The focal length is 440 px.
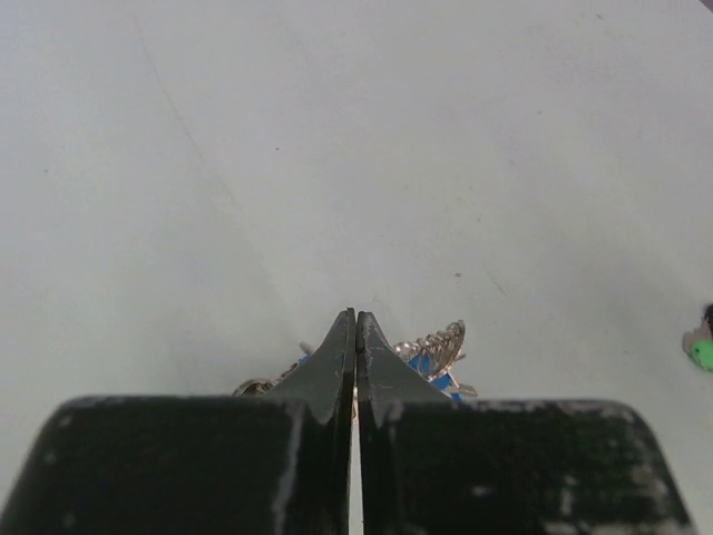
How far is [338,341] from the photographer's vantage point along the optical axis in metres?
0.114

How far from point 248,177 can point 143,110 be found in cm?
10.8

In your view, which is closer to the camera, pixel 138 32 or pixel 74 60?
pixel 74 60

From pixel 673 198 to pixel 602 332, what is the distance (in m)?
0.178

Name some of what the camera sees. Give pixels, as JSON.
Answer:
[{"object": "ring", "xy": [441, 344]}]

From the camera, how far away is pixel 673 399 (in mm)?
328

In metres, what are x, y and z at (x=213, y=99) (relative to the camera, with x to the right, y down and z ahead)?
(-0.127, -0.148, 0.374)

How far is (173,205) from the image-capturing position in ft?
1.070

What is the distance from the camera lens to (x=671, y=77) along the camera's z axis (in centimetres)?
49.5

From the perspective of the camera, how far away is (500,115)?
0.426 meters

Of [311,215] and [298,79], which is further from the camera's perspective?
[298,79]

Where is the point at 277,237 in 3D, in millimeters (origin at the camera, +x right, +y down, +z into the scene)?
(-62, -25, 330)

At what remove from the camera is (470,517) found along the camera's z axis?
3.0cm

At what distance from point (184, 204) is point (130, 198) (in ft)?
0.126

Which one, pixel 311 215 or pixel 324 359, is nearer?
pixel 324 359

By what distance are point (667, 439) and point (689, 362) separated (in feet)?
0.228

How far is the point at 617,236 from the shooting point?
38.6cm

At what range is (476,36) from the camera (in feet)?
1.540
